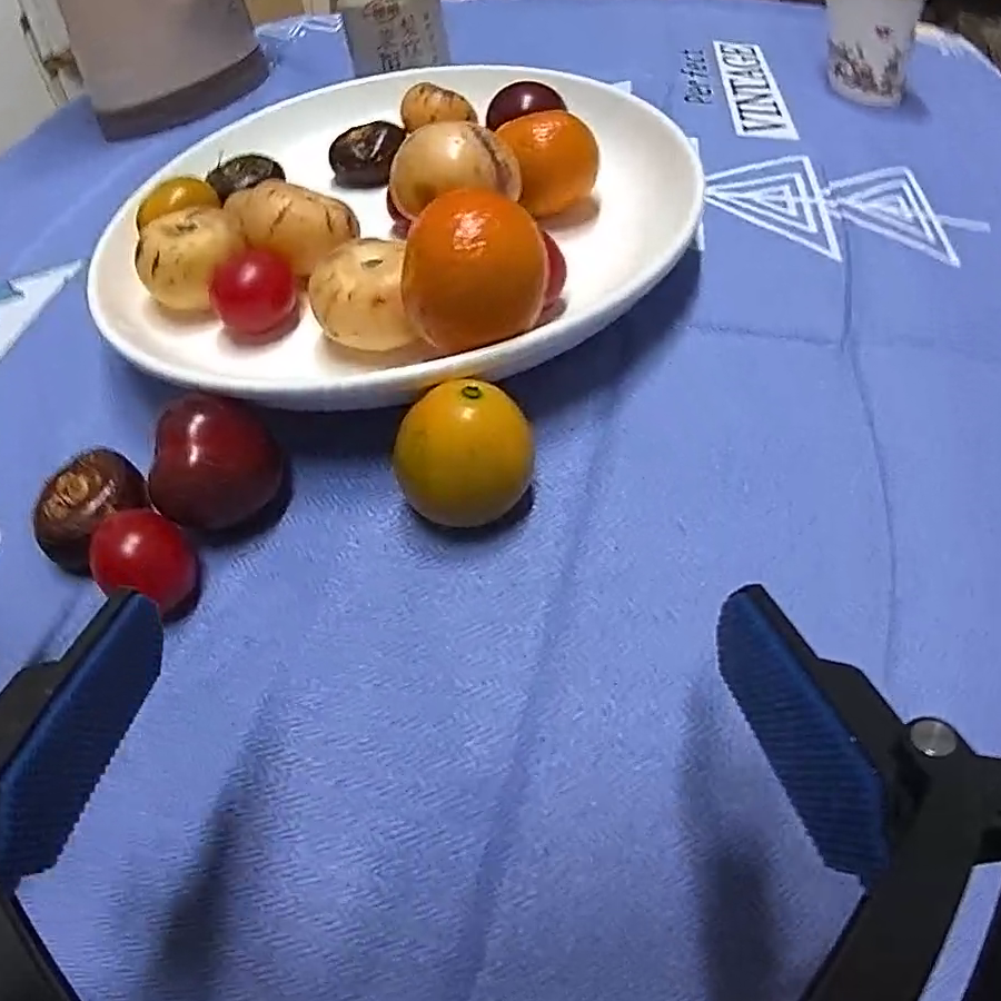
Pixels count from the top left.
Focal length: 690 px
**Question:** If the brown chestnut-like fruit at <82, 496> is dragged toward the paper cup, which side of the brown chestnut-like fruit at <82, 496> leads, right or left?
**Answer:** right

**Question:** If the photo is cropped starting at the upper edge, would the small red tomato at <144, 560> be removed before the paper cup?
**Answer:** no

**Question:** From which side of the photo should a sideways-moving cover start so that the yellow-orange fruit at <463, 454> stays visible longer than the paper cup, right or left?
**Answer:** right

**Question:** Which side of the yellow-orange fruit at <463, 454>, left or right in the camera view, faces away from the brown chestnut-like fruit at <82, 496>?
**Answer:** right

